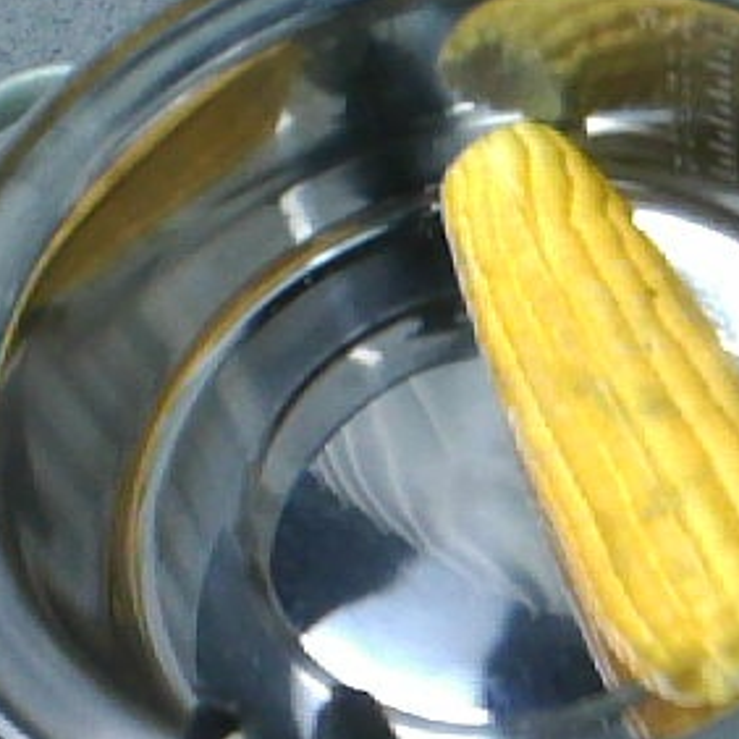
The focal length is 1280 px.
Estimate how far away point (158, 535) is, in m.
0.325
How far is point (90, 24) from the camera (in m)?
0.552
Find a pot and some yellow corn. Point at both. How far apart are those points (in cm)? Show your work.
Pot: pixel (200, 457), depth ~ 34.0 cm
Yellow corn: pixel (701, 546), depth ~ 23.5 cm
Gap in the image plane ~ 9.8 cm
Depth gap = 34.0 - 23.5 = 10.5 cm
Straight-line distance = sqrt(gap in the image plane**2 + depth gap**2) = sqrt(9.8**2 + 10.5**2) = 14.4 cm
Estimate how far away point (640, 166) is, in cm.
31.7
